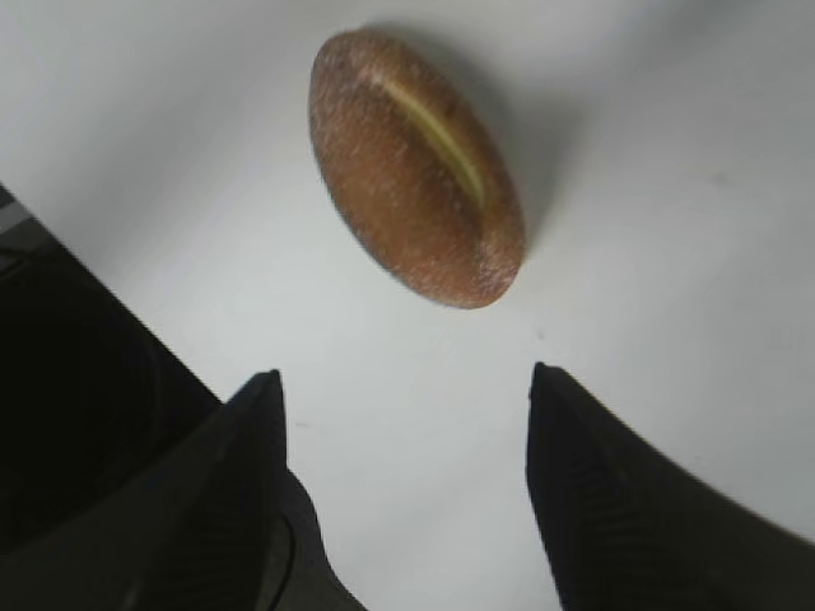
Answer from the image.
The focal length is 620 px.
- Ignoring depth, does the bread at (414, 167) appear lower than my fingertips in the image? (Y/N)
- N.
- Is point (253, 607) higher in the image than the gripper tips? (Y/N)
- N.
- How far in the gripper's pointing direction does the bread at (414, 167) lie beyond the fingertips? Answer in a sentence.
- The bread at (414, 167) lies ahead of the gripper tips, along the gripper axis, by 4.1 inches.
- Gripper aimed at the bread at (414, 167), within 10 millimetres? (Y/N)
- N
